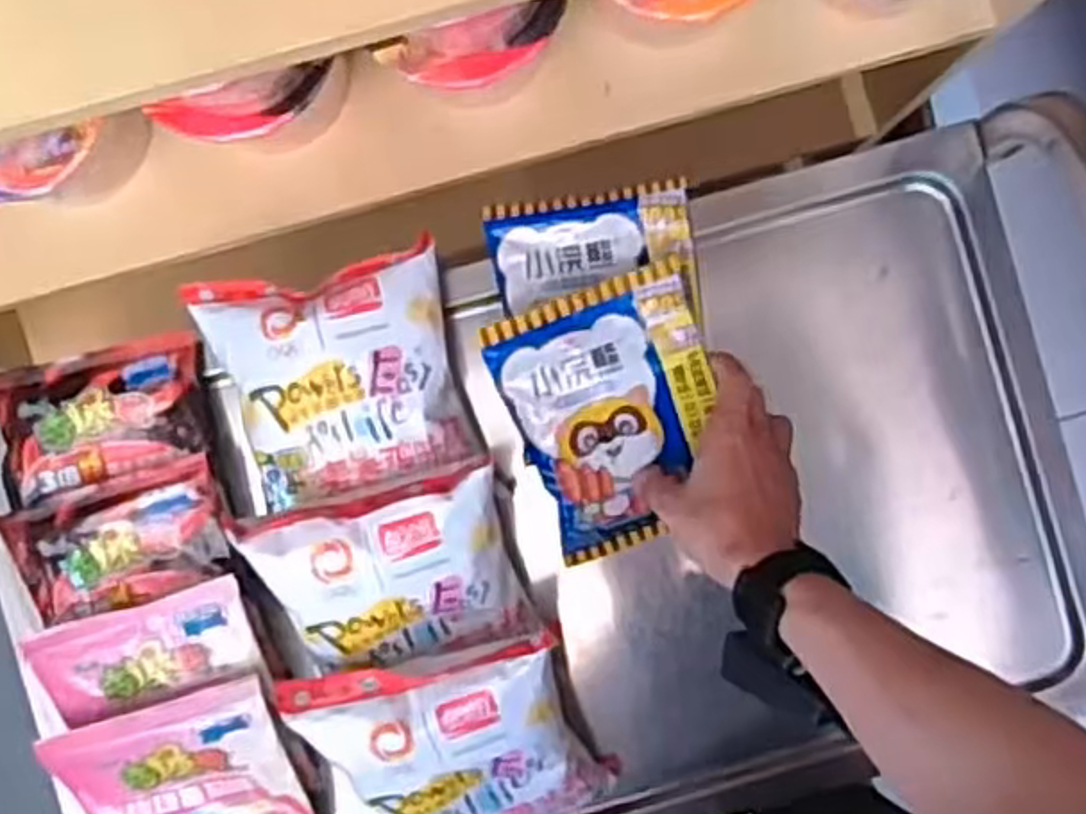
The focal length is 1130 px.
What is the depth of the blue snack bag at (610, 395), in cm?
71.1
